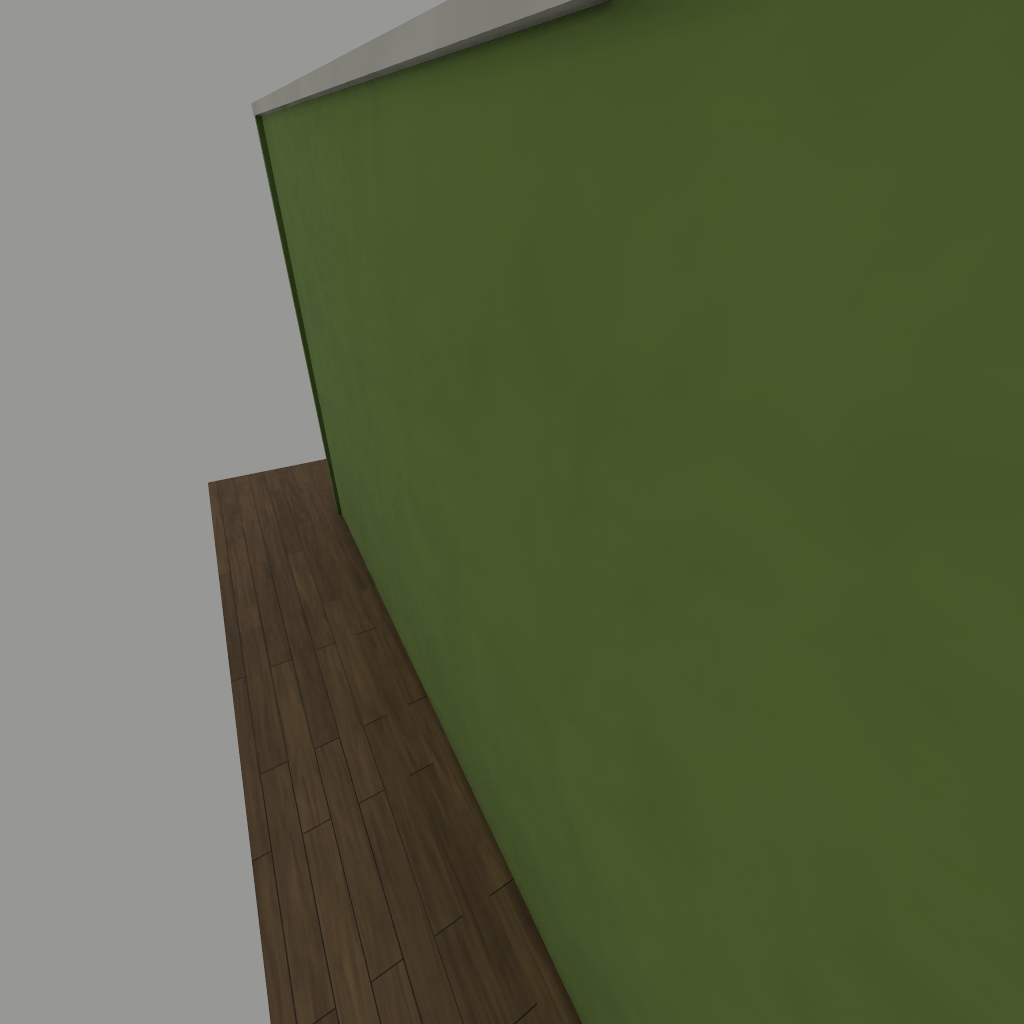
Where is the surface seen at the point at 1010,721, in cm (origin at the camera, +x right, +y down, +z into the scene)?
(40.7, 17.1, 36.8)

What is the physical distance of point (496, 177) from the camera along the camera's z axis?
770 millimetres

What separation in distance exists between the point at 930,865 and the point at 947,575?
1.033 feet

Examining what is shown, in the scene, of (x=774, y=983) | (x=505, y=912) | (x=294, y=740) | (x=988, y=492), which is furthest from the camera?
(x=294, y=740)

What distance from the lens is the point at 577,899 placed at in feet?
4.481

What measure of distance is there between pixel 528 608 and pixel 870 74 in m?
0.993

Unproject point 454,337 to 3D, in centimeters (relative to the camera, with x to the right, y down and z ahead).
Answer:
(-13.8, -41.8, 107.7)

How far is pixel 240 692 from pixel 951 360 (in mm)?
3191

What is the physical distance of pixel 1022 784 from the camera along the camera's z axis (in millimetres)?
372

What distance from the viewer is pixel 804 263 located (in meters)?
0.408

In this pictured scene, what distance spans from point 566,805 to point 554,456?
1.002 metres

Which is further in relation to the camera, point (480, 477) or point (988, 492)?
point (480, 477)

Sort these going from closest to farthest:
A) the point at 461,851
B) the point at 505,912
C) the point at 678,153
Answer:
the point at 678,153 → the point at 505,912 → the point at 461,851

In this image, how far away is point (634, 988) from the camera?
1.171 meters

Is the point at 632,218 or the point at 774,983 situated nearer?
the point at 632,218

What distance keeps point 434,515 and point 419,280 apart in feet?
2.461

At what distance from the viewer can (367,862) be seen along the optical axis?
6.624 feet

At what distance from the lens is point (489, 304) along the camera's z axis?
89.9cm

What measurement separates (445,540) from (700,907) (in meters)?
1.127

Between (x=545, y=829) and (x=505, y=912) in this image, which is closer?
(x=545, y=829)

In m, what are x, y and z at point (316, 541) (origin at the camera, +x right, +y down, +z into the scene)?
(-1.604, 0.242, 3.690)

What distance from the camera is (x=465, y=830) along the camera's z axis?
2.141m

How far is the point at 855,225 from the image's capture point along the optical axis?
37.0cm
